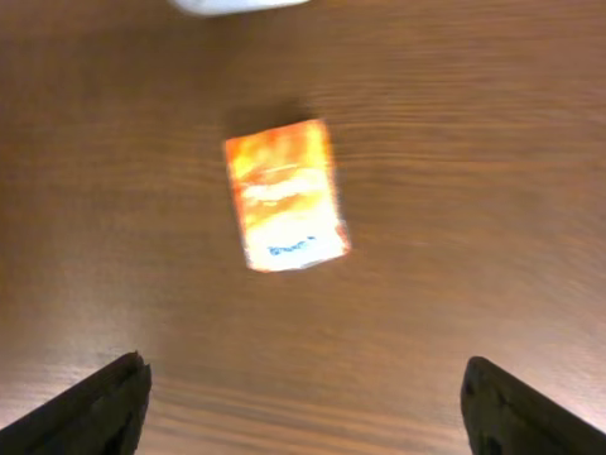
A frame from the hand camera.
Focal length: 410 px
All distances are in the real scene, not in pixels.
Distance (the spot at pixel [344, 254], the spot at pixel [172, 302]): 11.7 cm
depth reading for the spot at pixel [172, 302]: 26.7 cm
distance between the spot at pixel [201, 389] and the spot at pixel [542, 19]: 29.2 cm
the spot at pixel [344, 254] camera depth: 24.1 cm
the spot at pixel [453, 287] vs the spot at pixel [139, 27] farther: the spot at pixel [139, 27]
the spot at pixel [542, 19] camera depth: 21.3 cm
the spot at pixel [201, 389] depth (from camera): 26.5 cm
the spot at pixel [75, 52] z distance from camera: 27.8 cm
